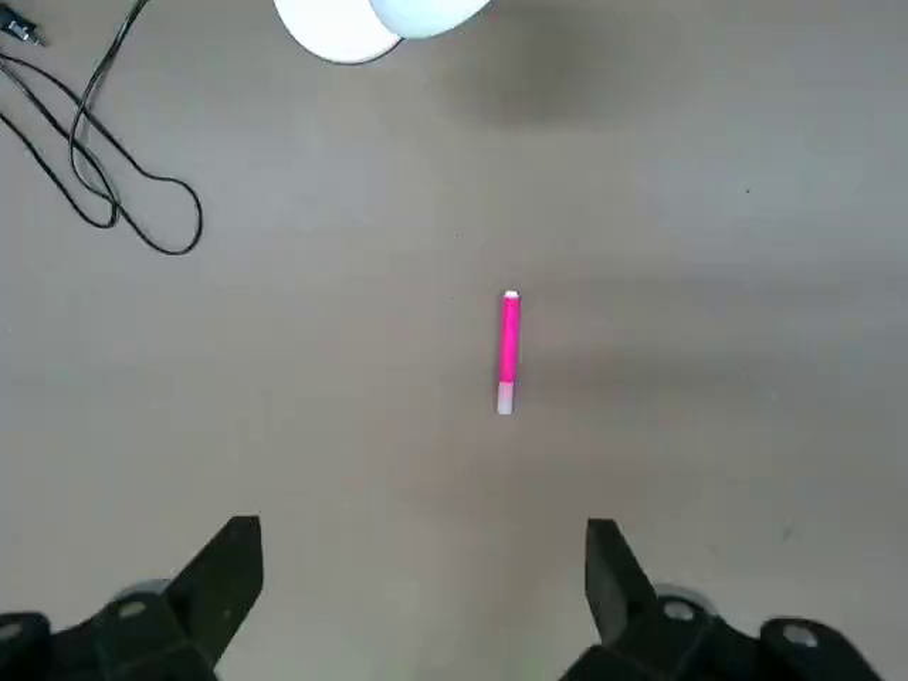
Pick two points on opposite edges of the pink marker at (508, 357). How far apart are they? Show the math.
Actual span ≈ 13.2 cm
Edges: (506, 413), (511, 292)
Apparent span = sqrt((511 - 506)^2 + (413 - 292)^2) = 121 px
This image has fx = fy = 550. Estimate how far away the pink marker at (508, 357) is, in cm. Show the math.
Depth = focal length * actual span / apparent span = 550 * 13.2 / 121 = 60.0 cm
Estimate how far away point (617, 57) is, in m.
0.531
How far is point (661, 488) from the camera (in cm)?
62.6
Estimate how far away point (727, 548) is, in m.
0.643
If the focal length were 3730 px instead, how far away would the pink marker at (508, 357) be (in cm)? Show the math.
Depth = focal length * actual span / apparent span = 3730 * 13.2 / 121 = 406.9 cm
